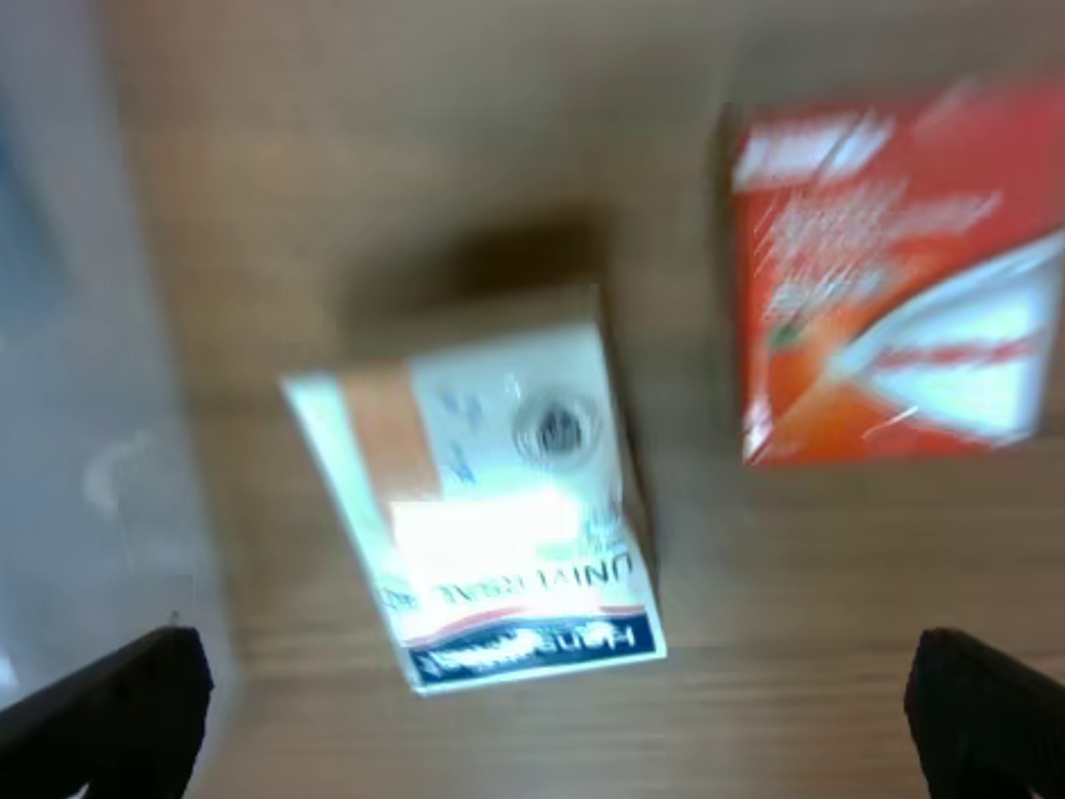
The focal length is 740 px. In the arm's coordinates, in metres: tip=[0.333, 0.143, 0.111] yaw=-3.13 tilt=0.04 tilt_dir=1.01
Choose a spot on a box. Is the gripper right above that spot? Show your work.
Box: at (900, 198)
Going straight down, the gripper lands at: (558, 386)
Offset right in the image: about 0.072 m
Offset up in the image: about 0.042 m
Image right, in the arm's axes = (cos(yaw), sin(yaw)) = (cos(-3.13), sin(-3.13)) = (-1.000, -0.012)
Image up, in the arm's axes = (-sin(yaw), cos(yaw)) = (0.012, -1.000)
Move = offset right * image right + offset up * image up = 0.072 * (-1.000, -0.012) + 0.042 * (0.012, -1.000) = (-0.071, -0.043) m
New position = tip + move = (0.333, 0.143) + (-0.071, -0.043) = (0.262, 0.100) m
Length of the move = sqrt((-0.071)^2 + (-0.043)^2) = 0.083 m
Lined up (within 0.02 m)? 0.083 >= 0.02, so no
